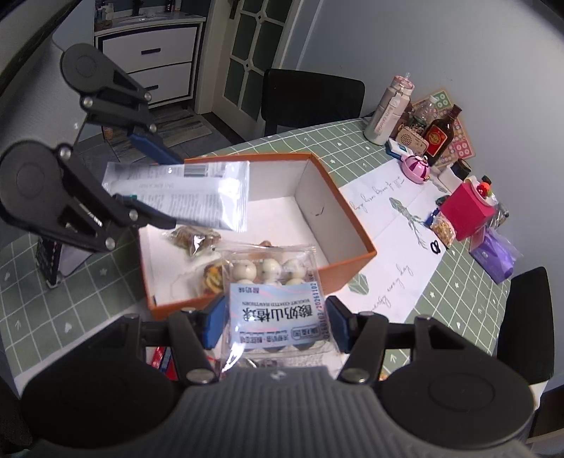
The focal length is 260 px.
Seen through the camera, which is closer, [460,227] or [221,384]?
[221,384]

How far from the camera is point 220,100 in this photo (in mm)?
1834

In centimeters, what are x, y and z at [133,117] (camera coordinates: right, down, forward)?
(-10.4, -8.5, 15.3)

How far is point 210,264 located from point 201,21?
1.837 m

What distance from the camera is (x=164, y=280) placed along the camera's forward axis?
0.362 metres

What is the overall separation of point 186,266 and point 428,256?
522 mm

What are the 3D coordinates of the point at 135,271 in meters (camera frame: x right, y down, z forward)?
(-0.218, 0.052, 0.357)

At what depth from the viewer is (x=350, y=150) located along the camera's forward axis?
0.716 metres

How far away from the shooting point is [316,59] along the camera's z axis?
1.005 m

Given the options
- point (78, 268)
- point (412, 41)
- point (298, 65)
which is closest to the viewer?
point (78, 268)

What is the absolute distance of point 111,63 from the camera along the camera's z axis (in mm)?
127

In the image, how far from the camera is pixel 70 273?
31.4 centimetres

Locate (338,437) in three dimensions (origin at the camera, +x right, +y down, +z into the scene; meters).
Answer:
(0.011, 0.036, 0.037)

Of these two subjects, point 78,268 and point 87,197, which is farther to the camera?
point 78,268

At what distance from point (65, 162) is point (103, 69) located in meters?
0.075

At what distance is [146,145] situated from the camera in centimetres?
17.7

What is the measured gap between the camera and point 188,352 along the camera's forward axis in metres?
0.065

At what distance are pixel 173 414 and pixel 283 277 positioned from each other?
0.350 ft

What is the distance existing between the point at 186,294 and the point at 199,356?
0.321m

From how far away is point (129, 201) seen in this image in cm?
15.2

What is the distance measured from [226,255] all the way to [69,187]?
0.353 feet

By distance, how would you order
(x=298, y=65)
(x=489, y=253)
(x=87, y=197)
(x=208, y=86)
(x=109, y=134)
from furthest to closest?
(x=208, y=86) → (x=109, y=134) → (x=298, y=65) → (x=489, y=253) → (x=87, y=197)

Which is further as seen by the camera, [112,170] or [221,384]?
[112,170]
